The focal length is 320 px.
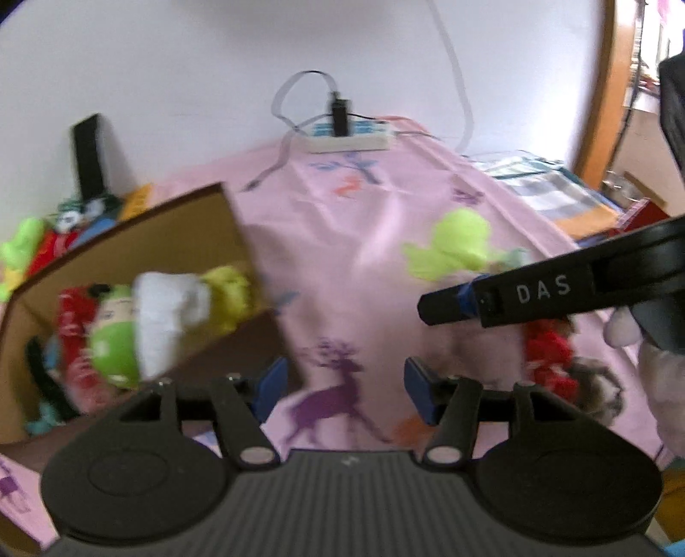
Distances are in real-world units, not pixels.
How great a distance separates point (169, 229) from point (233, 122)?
36.2cm

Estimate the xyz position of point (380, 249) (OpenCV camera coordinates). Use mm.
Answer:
(32, -41, 371)

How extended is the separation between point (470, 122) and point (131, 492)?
3.199ft

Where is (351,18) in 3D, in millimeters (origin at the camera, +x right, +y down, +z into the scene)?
(-4, -544, 483)

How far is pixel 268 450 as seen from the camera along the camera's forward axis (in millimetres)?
61

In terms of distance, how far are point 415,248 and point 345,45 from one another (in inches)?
19.72

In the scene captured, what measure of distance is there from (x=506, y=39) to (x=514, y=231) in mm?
688

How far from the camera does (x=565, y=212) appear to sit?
1.903 feet

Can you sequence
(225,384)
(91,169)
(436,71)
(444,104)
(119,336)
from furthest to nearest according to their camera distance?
(444,104)
(436,71)
(91,169)
(119,336)
(225,384)

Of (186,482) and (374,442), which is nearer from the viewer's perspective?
(186,482)

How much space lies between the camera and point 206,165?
22.83 inches

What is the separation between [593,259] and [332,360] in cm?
24.2

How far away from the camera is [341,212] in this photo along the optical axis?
0.429 metres

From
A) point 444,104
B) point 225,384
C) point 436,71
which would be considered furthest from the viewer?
point 444,104

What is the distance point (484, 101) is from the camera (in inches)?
29.54

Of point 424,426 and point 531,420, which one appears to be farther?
point 424,426

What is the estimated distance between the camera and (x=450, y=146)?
819mm

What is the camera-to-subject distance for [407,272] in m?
0.347

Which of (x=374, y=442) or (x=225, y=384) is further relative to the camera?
(x=374, y=442)

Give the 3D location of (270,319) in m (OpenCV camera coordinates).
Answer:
(-0.049, 0.021, 0.186)

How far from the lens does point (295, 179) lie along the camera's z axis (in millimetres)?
505

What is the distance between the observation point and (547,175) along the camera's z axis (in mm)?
693

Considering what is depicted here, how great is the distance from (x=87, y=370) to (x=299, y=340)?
206 mm
